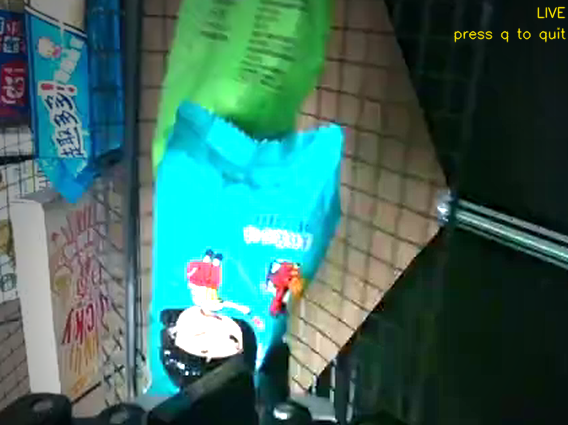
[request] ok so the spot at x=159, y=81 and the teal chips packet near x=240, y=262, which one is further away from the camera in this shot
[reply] The spot at x=159, y=81
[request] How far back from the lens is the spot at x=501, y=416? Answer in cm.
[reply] Approximately 77.9 cm
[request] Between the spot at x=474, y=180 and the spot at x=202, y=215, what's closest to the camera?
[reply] The spot at x=202, y=215
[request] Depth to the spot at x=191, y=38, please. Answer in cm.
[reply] Approximately 18.5 cm
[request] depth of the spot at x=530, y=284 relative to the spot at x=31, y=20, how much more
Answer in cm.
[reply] Approximately 54.4 cm
